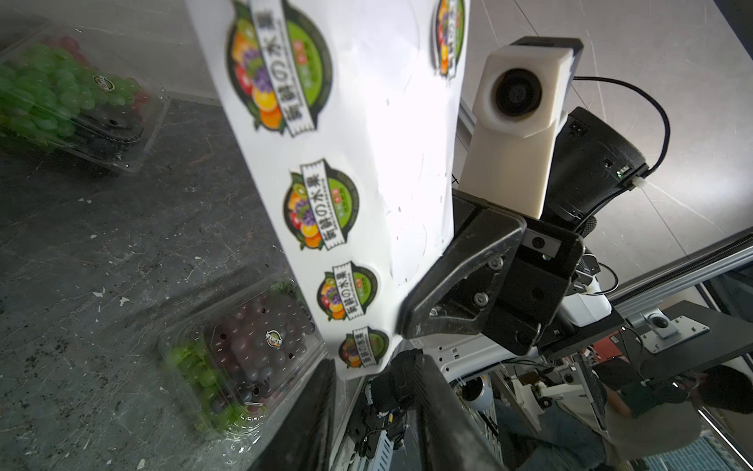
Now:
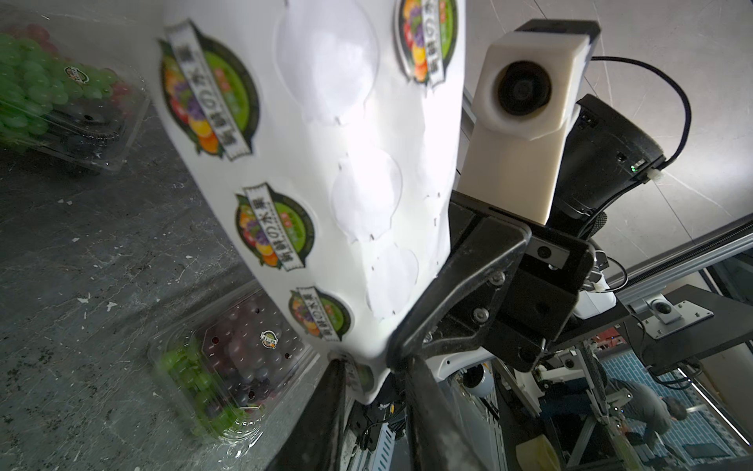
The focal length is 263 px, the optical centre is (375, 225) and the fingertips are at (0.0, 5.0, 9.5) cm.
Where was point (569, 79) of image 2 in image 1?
[556, 84]
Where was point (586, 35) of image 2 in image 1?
[570, 48]
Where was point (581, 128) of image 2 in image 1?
[572, 136]
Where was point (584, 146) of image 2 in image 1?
[575, 153]
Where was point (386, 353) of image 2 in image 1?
[399, 318]
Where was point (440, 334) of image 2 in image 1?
[444, 312]
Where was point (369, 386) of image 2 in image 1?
[382, 353]
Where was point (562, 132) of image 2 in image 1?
[552, 131]
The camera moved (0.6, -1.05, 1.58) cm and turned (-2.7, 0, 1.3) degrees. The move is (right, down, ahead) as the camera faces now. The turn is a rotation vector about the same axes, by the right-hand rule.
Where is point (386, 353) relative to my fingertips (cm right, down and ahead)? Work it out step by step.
Same point in image 1: (399, 318)
Lens distortion: small
Corrected for the turn = (399, 318) rotated by (2.7, 0, -1.3) degrees = (401, 304)
Shift in y = 304 - 353 = -49 px
Pixels from centre = 304 - 225 = 79 px
Depth = (focal length · move down - pixels from centre · move ahead) / shift = (263 · (-1.05) - 79 · 1.58) / (-49) = (-276.15 - 124.82) / (-49) = -400.97 / (-49) = 8.2 cm
Right of the camera ≈ 0.3 cm
Down from the camera ≈ 3.7 cm
Offset = (right, down, depth) - fingertips = (0.3, 3.7, 8.2) - (0.0, 5.0, 9.5) = (0.3, -1.3, -1.3) cm
If I closed now, would that point be between the fingertips? maybe
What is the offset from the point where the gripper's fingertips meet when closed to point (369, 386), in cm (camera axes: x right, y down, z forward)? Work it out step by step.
Same point in image 1: (382, 353)
Lens distortion: small
Corrected for the turn = (382, 353) rotated by (2.7, 0, -1.3) degrees = (385, 338)
Shift in y = 338 - 386 = -48 px
Pixels from centre = 338 - 225 = 113 px
Depth = (focal length · move down - pixels from centre · move ahead) / shift = (263 · (-1.05) - 113 · 1.58) / (-48) = (-276.15 - 178.54) / (-48) = -454.69 / (-48) = 9.5 cm
Right of the camera ≈ -0.2 cm
Down from the camera ≈ 5.4 cm
Offset = (right, down, depth) - fingertips = (-0.2, 5.4, 9.5) - (0.0, 5.0, 9.5) = (-0.2, 0.4, 0.0) cm
If I closed now, would that point be between the fingertips? yes
